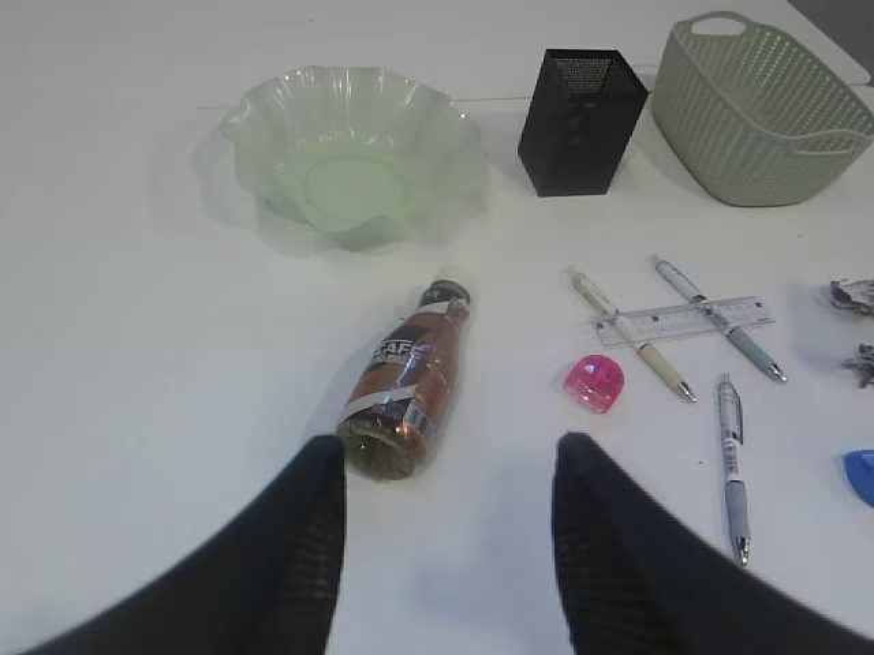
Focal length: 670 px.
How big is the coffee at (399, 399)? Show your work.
True size ≈ 14.9 cm
Opposite edges: (370, 476), (446, 280)
Apparent size = √((446 - 370)² + (476 - 280)²) = 210 px
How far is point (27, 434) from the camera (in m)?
0.409
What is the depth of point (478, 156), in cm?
57.4
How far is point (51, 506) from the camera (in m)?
0.384
